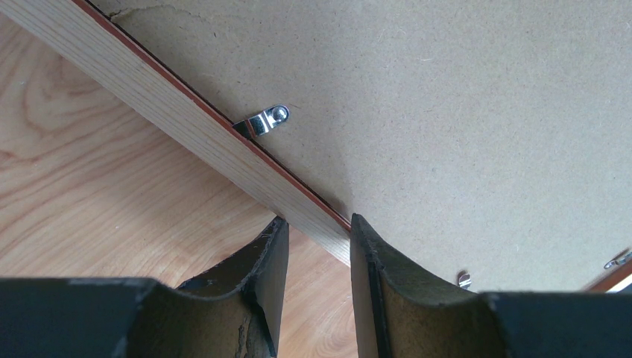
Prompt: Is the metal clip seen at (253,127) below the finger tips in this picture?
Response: no

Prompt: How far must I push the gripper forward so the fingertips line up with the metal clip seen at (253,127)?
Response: around 1.7 cm

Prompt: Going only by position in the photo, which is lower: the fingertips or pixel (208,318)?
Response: pixel (208,318)

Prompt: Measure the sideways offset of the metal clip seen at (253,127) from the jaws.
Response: left: 2.6 cm

